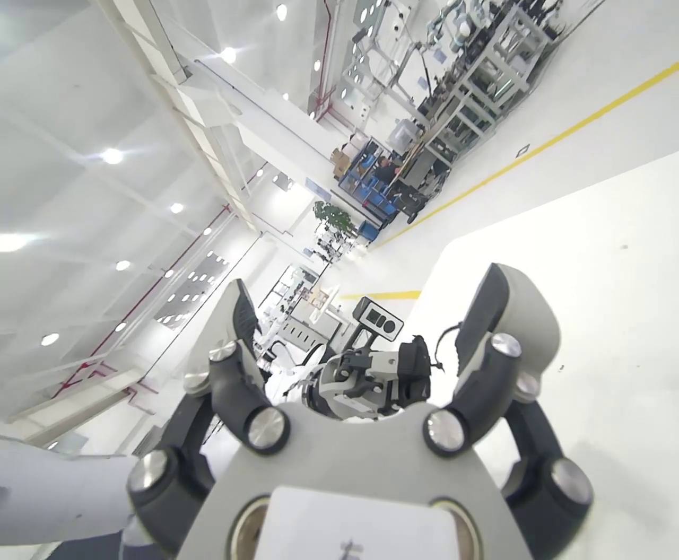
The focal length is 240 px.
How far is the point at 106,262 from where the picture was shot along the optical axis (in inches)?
190.44

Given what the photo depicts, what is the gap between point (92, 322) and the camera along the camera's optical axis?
5.17 meters

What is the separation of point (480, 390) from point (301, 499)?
0.168 feet

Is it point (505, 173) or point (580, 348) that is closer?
point (580, 348)

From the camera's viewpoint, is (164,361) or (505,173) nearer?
(505,173)

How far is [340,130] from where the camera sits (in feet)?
21.29

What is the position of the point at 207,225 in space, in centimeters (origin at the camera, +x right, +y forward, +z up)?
(-447.1, 691.4, 108.2)

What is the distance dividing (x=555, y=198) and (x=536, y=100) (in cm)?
195.8

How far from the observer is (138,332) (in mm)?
5892

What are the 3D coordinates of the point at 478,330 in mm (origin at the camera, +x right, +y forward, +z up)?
(43, 86, -25)

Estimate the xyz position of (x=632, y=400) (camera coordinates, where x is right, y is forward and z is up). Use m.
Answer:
(0.293, 0.253, -0.149)

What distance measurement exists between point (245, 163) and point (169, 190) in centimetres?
183.2

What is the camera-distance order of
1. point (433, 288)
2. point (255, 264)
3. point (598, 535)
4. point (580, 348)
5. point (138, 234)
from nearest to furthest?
point (598, 535) → point (580, 348) → point (433, 288) → point (138, 234) → point (255, 264)

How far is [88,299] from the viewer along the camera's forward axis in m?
4.86

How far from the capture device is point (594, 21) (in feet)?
8.40

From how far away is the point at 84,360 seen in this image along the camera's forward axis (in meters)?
5.25

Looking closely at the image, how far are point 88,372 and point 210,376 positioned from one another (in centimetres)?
846.3

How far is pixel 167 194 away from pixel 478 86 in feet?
21.14

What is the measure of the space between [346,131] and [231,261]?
4919 millimetres

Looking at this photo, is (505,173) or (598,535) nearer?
(598,535)

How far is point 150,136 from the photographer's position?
446.9 cm

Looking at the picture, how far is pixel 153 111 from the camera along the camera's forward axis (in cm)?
432.1

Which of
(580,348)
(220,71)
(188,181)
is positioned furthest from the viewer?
(188,181)
